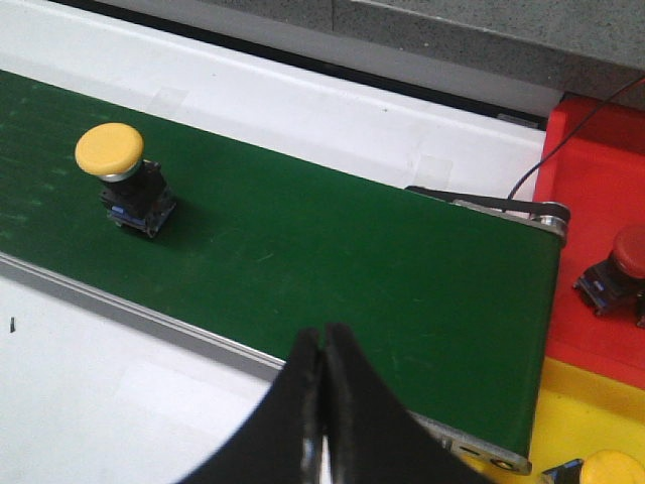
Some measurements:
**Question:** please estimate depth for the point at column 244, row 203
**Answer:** 35.6 cm

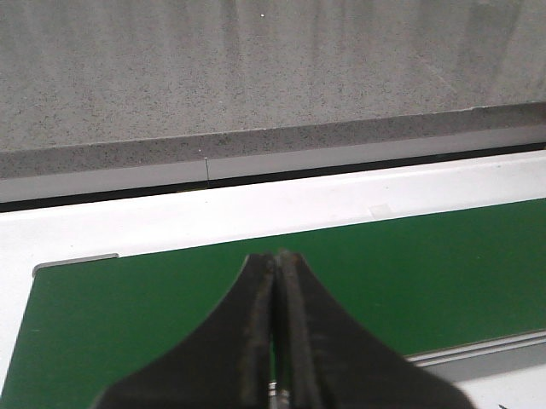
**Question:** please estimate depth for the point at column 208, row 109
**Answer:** 57.6 cm

